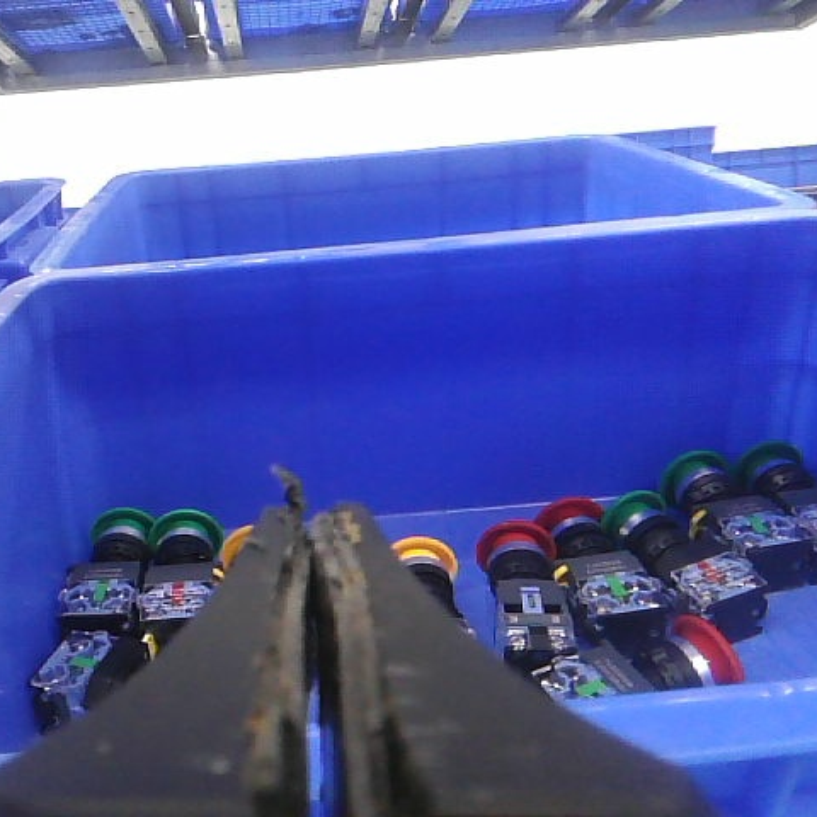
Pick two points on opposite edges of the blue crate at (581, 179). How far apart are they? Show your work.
Real size ≈ 42.4 cm
Edge pixels: (68, 224), (718, 170)
Size in the image = √((718 - 68)² + (224 - 170)²) = 652 px
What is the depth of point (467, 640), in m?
0.080
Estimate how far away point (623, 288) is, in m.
0.432
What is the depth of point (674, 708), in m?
0.142
